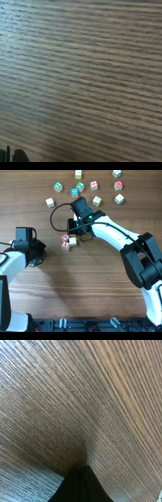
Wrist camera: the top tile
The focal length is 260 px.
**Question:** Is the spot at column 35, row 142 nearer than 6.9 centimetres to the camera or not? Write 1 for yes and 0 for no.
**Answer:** 0

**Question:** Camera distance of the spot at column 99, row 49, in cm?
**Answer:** 10.3 centimetres.

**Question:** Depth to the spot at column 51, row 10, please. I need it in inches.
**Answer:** 4.1 inches.

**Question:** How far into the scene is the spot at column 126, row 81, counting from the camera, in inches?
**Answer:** 4.1 inches.

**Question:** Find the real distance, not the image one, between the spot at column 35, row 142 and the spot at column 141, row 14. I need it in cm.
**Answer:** 6.6 centimetres.

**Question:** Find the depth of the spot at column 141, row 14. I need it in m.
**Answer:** 0.099 metres.

